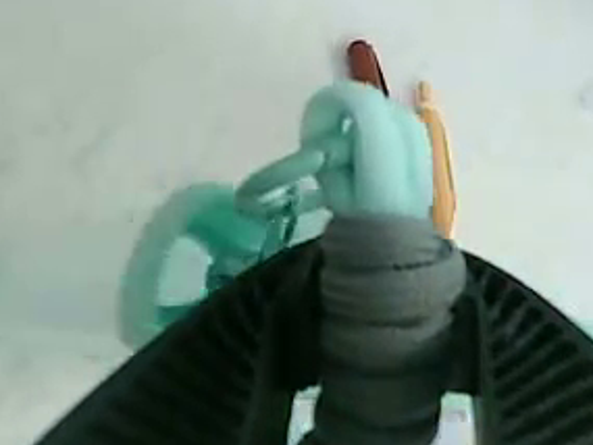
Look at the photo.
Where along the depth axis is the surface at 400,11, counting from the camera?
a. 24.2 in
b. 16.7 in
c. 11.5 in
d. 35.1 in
b
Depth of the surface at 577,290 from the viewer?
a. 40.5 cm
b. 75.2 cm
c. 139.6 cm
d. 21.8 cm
a
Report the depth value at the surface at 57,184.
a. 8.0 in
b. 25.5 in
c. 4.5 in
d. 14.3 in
d
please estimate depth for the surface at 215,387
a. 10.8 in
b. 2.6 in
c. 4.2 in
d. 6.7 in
c
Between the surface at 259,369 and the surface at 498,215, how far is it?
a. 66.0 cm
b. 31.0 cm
b
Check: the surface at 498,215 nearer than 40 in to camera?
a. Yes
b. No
a
